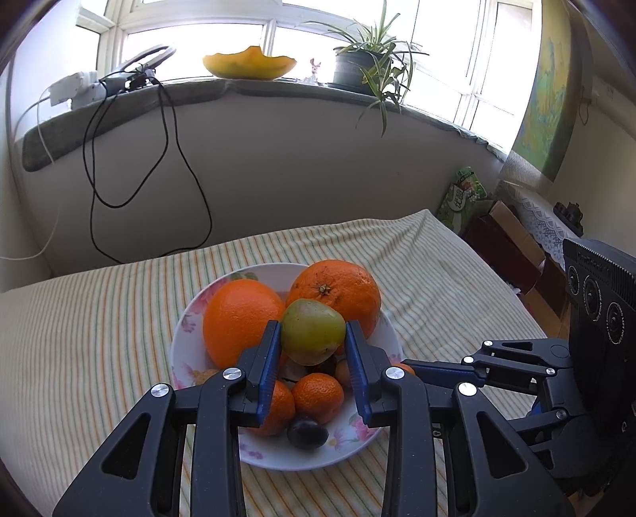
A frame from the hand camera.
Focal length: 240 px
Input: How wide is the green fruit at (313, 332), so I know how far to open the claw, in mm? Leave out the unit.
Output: 30
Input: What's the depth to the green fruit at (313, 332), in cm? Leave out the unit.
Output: 10.5
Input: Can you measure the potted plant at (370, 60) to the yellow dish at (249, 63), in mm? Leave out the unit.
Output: 220
